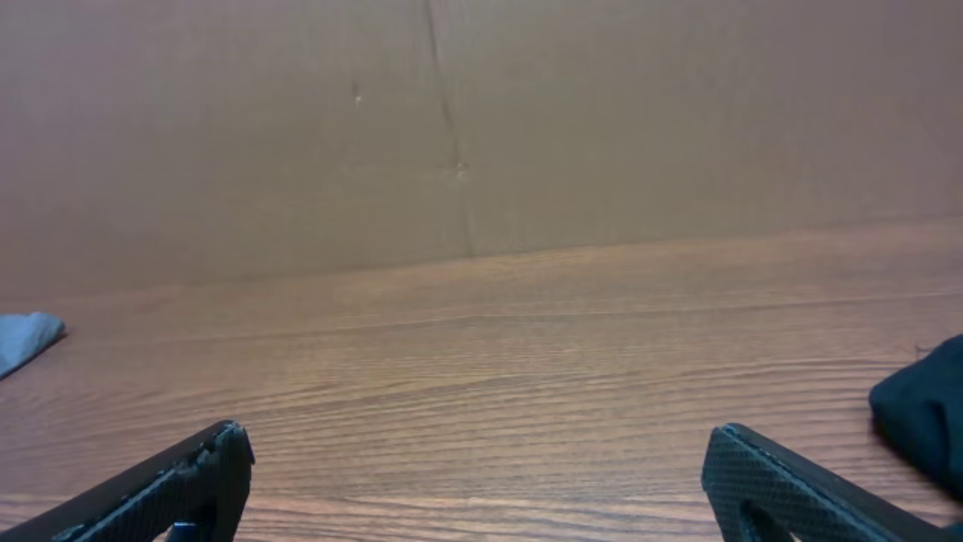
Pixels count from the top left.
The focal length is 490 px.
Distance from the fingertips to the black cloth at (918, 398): 31 centimeters.
